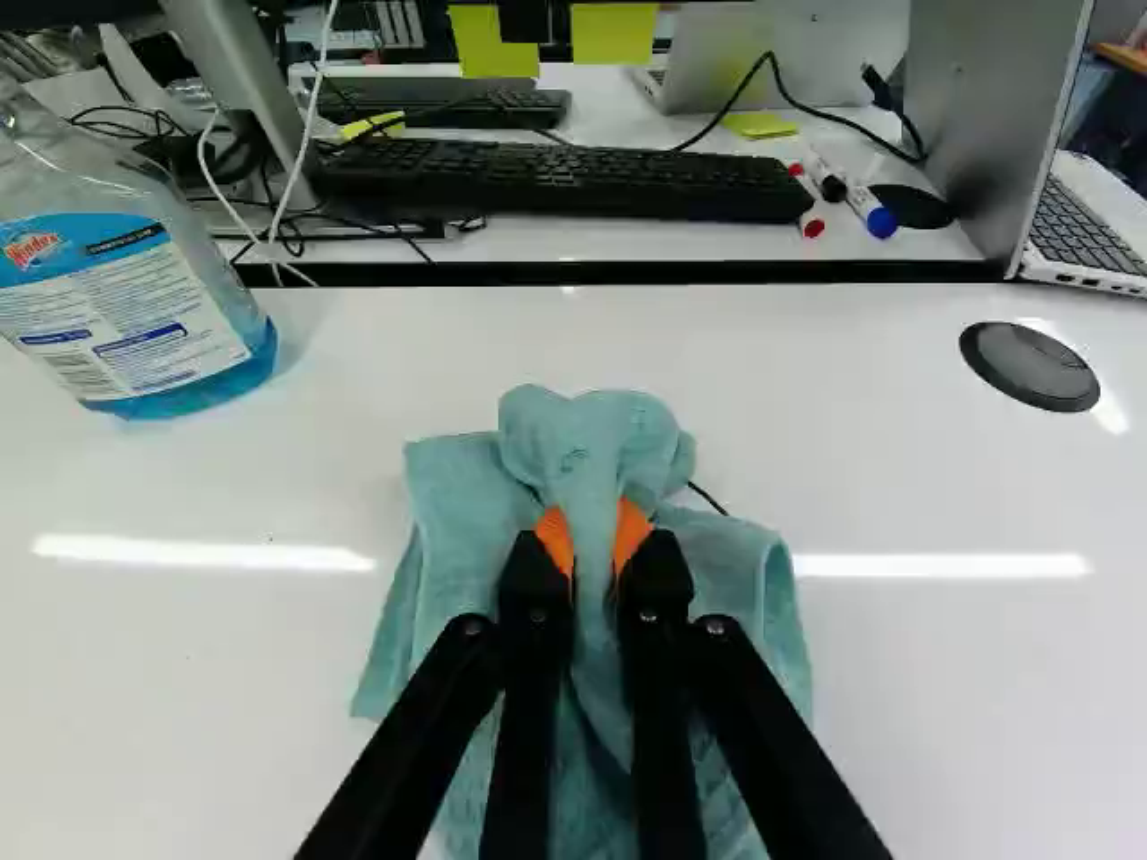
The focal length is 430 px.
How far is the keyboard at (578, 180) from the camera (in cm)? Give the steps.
Physical span ≈ 42.8 cm
Edges: (314, 173), (801, 186)
Span in pixels = √((801 - 314)² + (186 - 173)²) = 487 px
Depth = focal length · physical span / span in pixels = 430 · 42.8 / 487 = 37.8 cm
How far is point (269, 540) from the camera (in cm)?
21.0
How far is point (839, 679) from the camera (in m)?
0.177
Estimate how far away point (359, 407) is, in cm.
26.2
